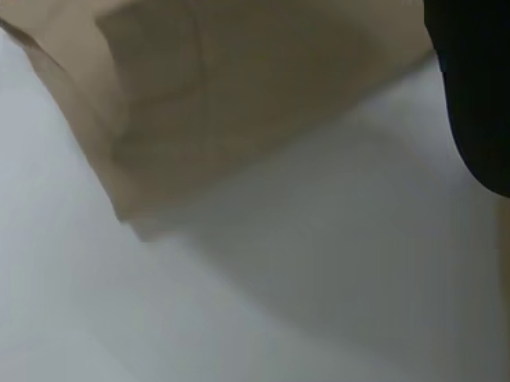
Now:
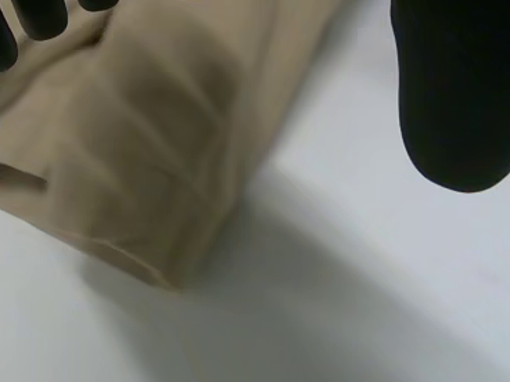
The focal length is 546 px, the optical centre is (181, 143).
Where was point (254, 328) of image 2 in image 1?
out of view
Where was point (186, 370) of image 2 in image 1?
out of view
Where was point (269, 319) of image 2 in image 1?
out of view
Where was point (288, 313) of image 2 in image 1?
out of view
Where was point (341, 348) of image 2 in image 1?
out of view
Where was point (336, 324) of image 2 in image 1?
out of view
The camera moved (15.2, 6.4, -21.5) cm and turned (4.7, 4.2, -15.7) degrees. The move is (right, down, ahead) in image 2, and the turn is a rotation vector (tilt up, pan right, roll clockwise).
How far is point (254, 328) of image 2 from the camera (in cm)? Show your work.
Same point in image 1: out of view, so can't triangulate
Depth ≈ 20.8 cm
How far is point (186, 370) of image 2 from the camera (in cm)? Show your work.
Same point in image 1: out of view, so can't triangulate
Depth ≈ 20.8 cm
